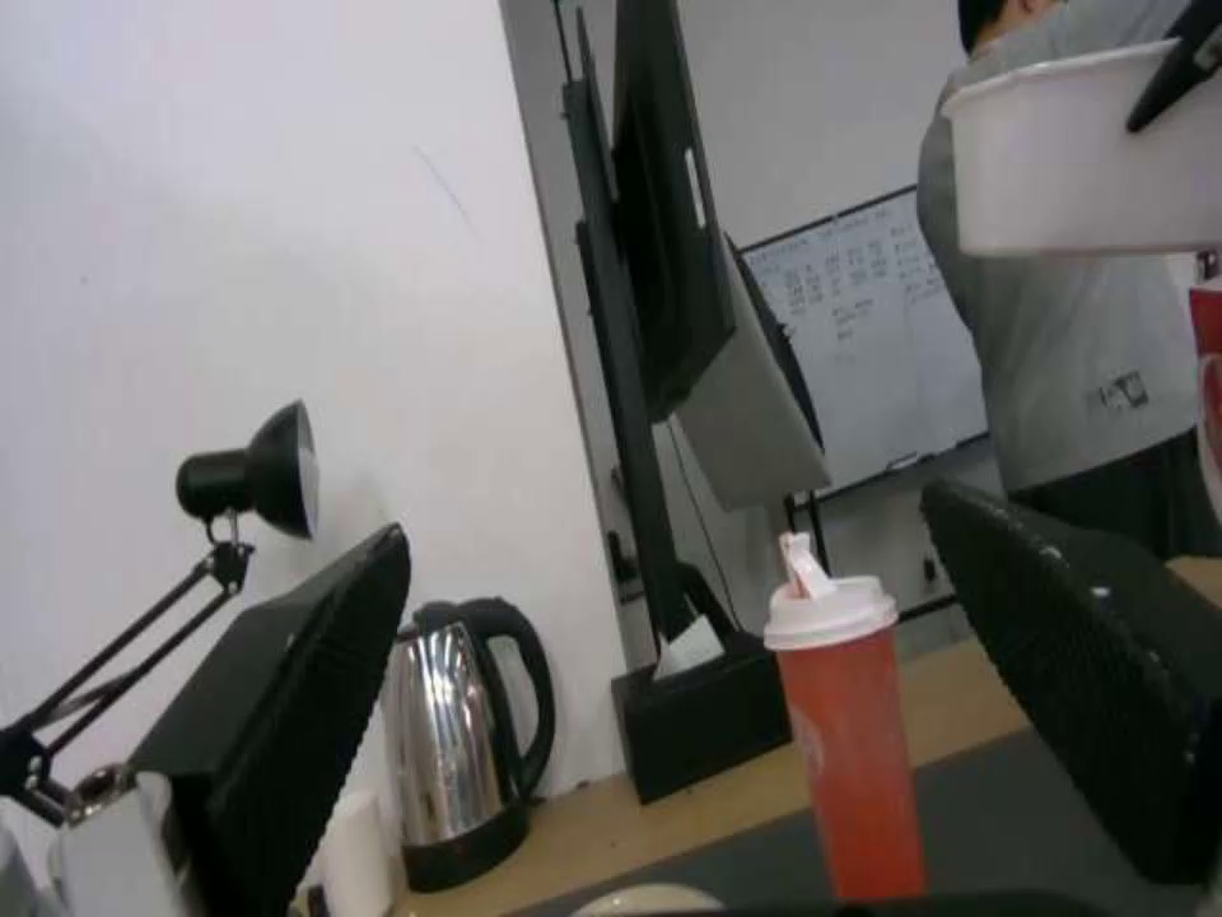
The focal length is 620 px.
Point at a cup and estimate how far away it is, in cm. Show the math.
Pixel: (834, 638)
Endpoints: (797, 745), (903, 733)
Size in pixels = √((903 - 797)² + (745 - 733)²) = 107 px
Real size ≈ 6.6 cm
Distance from the camera = focal length × real size / size in pixels = 620 × 6.6 / 107 = 38.2 cm
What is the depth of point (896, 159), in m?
2.995
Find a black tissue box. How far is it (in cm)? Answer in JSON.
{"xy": [702, 721], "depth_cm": 75.0}
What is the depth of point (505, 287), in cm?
87.0
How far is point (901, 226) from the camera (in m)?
2.827
